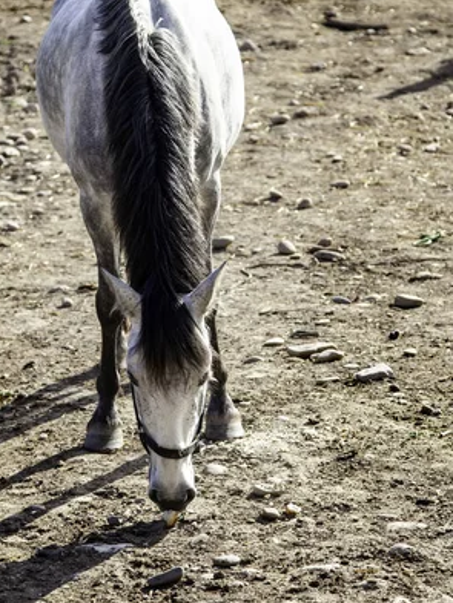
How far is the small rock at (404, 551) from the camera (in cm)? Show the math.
Opposite edges: (387, 550), (417, 555)
Physical span ~ 11.5 cm
Apparent span = sqrt((417 - 387)**2 + (555 - 550)**2) = 30 px
Focal length ~ 2710 px
Distance from the camera = focal length * physical span / apparent span = 2710 * 11.5 / 30 = 1038.8 cm
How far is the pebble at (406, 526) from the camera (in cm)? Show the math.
Opposite edges: (386, 526), (426, 526)
Physical span ~ 15.9 cm
Apparent span = 426 - 386 = 40 px
Distance from the camera = focal length * physical span / apparent span = 2710 * 15.9 / 40 = 1077.2 cm
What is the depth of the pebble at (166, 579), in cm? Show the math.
Opposite edges: (145, 587), (183, 570)
Physical span ~ 15.6 cm
Apparent span = sqrt((183 - 145)**2 + (587 - 570)**2) = 42 px
Distance from the camera = focal length * physical span / apparent span = 2710 * 15.6 / 42 = 1006.6 cm
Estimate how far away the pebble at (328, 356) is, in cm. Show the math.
Opposite edges: (310, 359), (343, 353)
Physical span ~ 16.7 cm
Apparent span = sqrt((343 - 310)**2 + (359 - 353)**2) = 34 px
Distance from the camera = focal length * physical span / apparent span = 2710 * 16.7 / 34 = 1331.1 cm
